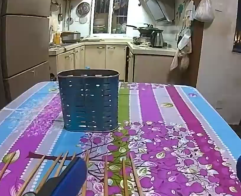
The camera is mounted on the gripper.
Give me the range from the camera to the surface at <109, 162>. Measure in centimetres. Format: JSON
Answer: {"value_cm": 34.4}
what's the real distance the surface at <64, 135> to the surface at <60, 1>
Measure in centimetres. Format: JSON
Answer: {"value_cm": 325.0}
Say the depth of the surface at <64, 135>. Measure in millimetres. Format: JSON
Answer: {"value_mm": 435}
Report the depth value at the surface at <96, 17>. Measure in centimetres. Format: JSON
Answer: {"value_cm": 348.6}
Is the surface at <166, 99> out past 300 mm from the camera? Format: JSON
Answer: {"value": true}
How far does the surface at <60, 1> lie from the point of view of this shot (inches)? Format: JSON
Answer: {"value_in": 113.9}
